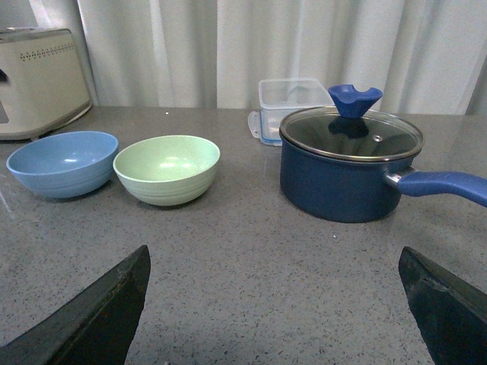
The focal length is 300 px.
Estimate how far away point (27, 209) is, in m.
0.387
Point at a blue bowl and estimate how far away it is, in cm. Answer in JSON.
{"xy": [68, 171], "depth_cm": 36.0}
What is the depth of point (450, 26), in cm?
63.0
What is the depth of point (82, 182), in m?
0.379
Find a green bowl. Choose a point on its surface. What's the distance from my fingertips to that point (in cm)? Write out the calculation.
Where the fingertips would meet: at (267, 254), depth ≈ 10.0 cm
Green bowl: at (166, 170), depth ≈ 44.4 cm
Ahead = object depth − fingertip depth = 44.4 − 10.0 = 34.4 cm
Right of the fingertips ≈ -12.2 cm
Down from the fingertips ≈ -4.5 cm
Straight-line distance = √(ahead² + right² + down²) = √(34.4² + (-12.2)² + (-4.5)²) = 36.8 cm
